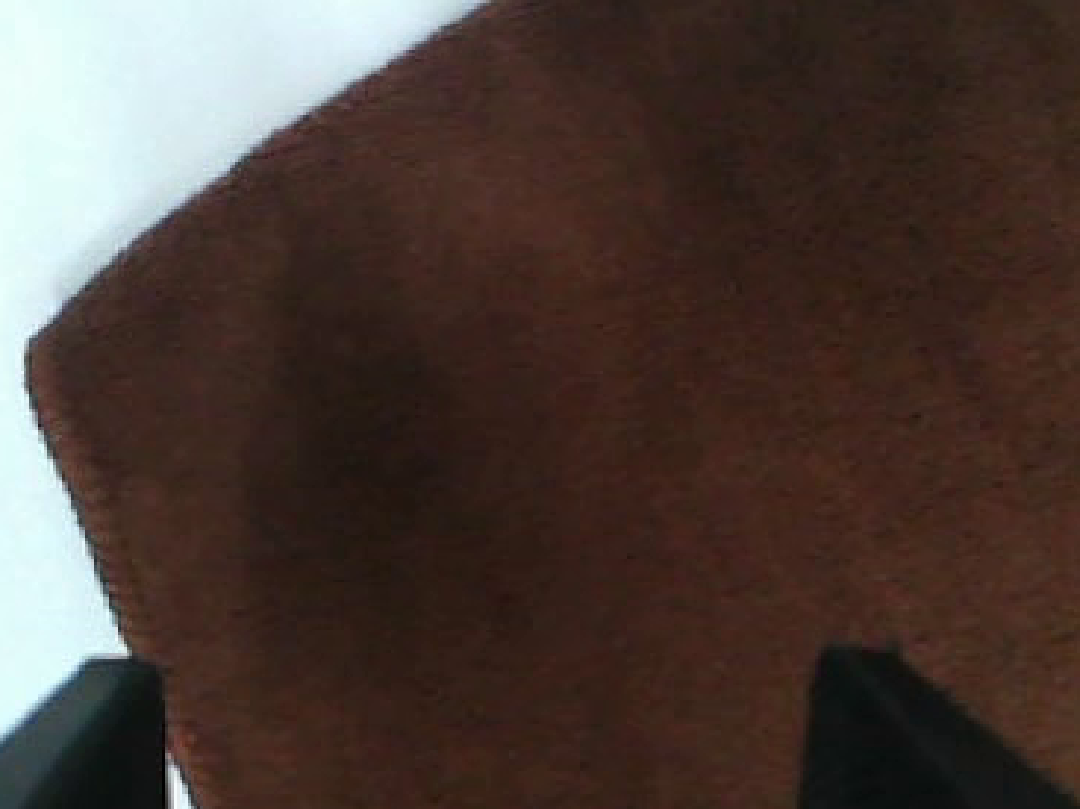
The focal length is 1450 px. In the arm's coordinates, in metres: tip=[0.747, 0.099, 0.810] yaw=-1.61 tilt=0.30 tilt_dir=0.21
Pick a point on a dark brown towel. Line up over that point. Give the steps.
Dark brown towel: pixel (907, 248)
Where the gripper would land: (512, 562)
Offset right in the image ≈ 0.052 m
Offset up in the image ≈ 0.044 m
Image right, in the arm's axes = (cos(yaw), sin(yaw)) = (cos(-1.61), sin(-1.61)) = (-0.039, -0.999)
Image up, in the arm's axes = (-sin(yaw), cos(yaw)) = (0.999, -0.039)
Move = offset right × image right + offset up × image up = 0.052 × (-0.039, -0.999) + 0.044 × (0.999, -0.039) = (0.042, -0.054) m
New position = tip + move = (0.747, 0.099) + (0.042, -0.054) = (0.789, 0.045) m
Distance to move = √(0.042² + (-0.054)²) = 0.068 m
Already lined up (within 0.02 m)? 0.068 ≥ 0.02, so no
